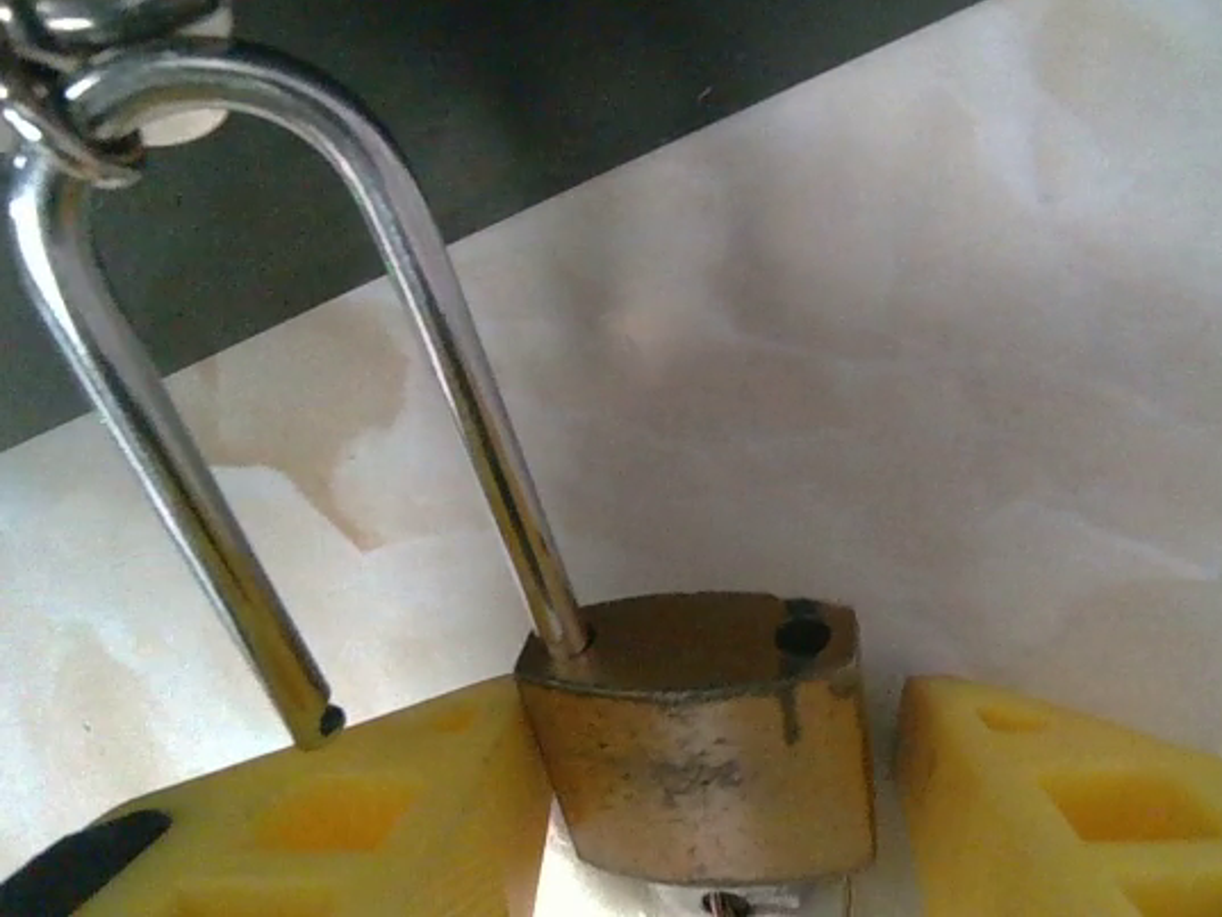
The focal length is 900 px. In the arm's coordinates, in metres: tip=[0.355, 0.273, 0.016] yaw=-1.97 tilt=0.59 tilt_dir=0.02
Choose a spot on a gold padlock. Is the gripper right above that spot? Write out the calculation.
Gold padlock: at (706, 745)
Going straight down, the gripper lands at: (734, 718)
Offset right in the image: about 0.002 m
Offset up in the image: about 0.003 m
Image right, in the arm's axes = (cos(yaw), sin(yaw)) = (cos(-1.97), sin(-1.97)) = (-0.389, -0.921)
Image up, in the arm's axes = (-sin(yaw), cos(yaw)) = (0.921, -0.389)
Move = offset right * image right + offset up * image up = 0.002 * (-0.389, -0.921) + 0.003 * (0.921, -0.389) = (0.002, -0.003) m
Goal = tip + move = (0.355, 0.273) + (0.002, -0.003) = (0.357, 0.270) m
Length of the move = sqrt(0.002^2 + (-0.003)^2) = 0.004 m
Lined up (within 0.02 m)? 0.004 < 0.02, so yes
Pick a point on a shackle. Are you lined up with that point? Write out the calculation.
Shackle: at (78, 119)
Going straight down, the gripper lands at: (734, 718)
Offset right in the image: about -0.032 m
Offset up in the image: about 0.050 m
Image right, in the arm's axes = (cos(yaw), sin(yaw)) = (cos(-1.97), sin(-1.97)) = (-0.389, -0.921)
Image up, in the arm's axes = (-sin(yaw), cos(yaw)) = (0.921, -0.389)
Move = offset right * image right + offset up * image up = -0.032 * (-0.389, -0.921) + 0.050 * (0.921, -0.389) = (0.058, 0.010) m
Goal = tip + move = (0.355, 0.273) + (0.058, 0.010) = (0.413, 0.283) m
Length of the move = sqrt(0.058^2 + 0.010^2) = 0.059 m
Lined up (within 0.02 m)? 0.059 >= 0.02, so no
